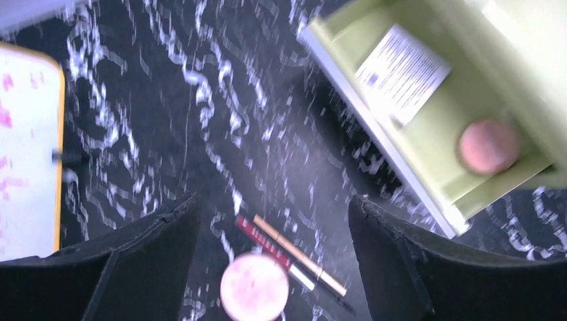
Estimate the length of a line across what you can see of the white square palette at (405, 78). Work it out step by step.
Physical size ≈ 7.8 cm
Edges: (372, 52), (429, 97)
Size in the image = sqrt((429 - 372)^2 + (97 - 52)^2) = 73 px
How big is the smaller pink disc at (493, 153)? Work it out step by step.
Physical size ≈ 5.9 cm
Edges: (473, 123), (505, 170)
Size in the image = sqrt((505 - 473)^2 + (170 - 123)^2) = 57 px
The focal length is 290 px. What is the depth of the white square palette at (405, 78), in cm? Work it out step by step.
Distance = focal length * physical size / size in the image = 290 * 7.8 / 73 = 31.0 cm
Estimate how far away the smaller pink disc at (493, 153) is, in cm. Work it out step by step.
Distance = focal length * physical size / size in the image = 290 * 5.9 / 57 = 30.0 cm
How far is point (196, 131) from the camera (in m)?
0.399
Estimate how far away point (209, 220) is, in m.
0.387
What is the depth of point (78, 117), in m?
0.403
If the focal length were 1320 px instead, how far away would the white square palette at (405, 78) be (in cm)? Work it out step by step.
Distance = focal length * physical size / size in the image = 1320 * 7.8 / 73 = 141.0 cm
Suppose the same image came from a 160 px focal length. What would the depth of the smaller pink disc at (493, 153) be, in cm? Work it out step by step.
Distance = focal length * physical size / size in the image = 160 * 5.9 / 57 = 16.6 cm
